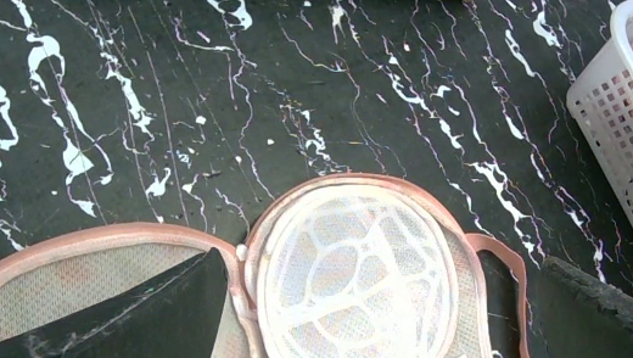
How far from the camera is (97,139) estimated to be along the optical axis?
13.57 inches

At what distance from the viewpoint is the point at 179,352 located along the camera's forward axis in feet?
0.397

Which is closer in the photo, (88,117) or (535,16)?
(88,117)

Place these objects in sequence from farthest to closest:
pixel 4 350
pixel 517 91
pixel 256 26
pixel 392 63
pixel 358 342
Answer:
1. pixel 517 91
2. pixel 392 63
3. pixel 256 26
4. pixel 358 342
5. pixel 4 350

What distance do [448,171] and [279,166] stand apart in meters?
0.141

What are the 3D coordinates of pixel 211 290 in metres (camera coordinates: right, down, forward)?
(-0.027, 0.030, 0.142)

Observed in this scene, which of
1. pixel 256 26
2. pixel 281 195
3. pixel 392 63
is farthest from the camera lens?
pixel 392 63

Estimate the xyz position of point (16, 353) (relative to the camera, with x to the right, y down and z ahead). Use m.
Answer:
(-0.044, 0.026, 0.083)

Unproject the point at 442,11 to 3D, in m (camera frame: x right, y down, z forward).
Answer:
(0.116, -0.153, 0.477)

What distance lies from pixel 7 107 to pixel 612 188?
481mm

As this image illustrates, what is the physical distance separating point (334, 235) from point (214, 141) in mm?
102

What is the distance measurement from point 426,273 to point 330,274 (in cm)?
7.2

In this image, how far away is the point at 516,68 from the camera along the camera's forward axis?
1.595ft

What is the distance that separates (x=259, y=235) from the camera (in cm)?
32.7

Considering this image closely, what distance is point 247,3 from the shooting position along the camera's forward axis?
412 millimetres

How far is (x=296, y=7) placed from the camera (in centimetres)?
42.5

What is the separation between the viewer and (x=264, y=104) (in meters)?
0.389

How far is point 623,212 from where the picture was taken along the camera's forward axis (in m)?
0.475

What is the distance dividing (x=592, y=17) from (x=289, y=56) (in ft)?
1.185

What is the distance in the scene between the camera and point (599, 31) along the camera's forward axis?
54.7 centimetres

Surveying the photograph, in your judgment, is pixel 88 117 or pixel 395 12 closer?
pixel 88 117

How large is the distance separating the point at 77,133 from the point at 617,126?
415mm

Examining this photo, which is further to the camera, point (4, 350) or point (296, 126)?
point (296, 126)
